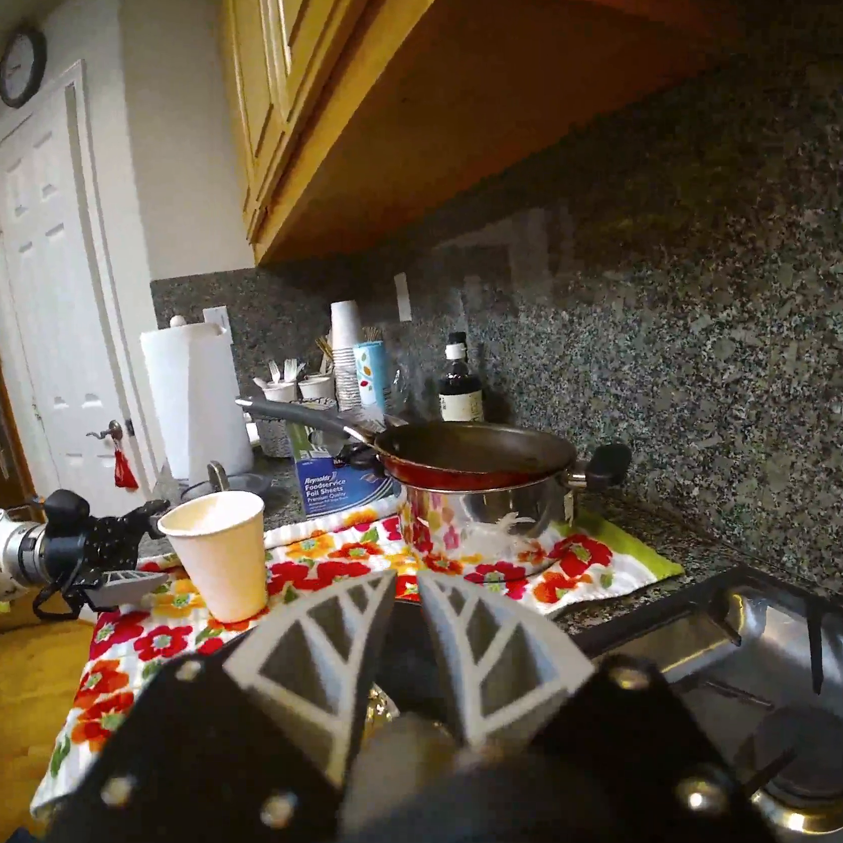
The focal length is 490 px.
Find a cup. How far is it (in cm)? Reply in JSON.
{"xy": [216, 532], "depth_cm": 41.4}
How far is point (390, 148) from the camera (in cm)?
55.2
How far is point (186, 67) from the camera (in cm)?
129.1
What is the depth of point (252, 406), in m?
0.57
